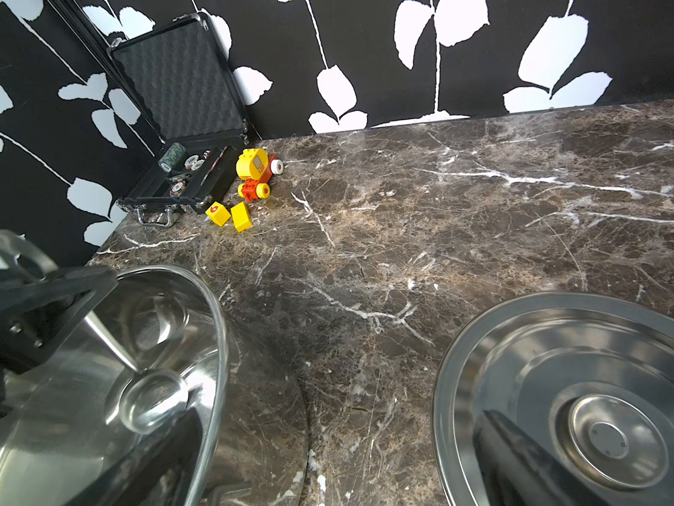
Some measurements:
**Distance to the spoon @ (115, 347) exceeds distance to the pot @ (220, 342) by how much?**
9.8 centimetres

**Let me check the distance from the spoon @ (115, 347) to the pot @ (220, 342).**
18.0 centimetres

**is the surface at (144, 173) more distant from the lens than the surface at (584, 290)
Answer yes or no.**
yes

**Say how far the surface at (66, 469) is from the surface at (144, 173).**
64.0 centimetres

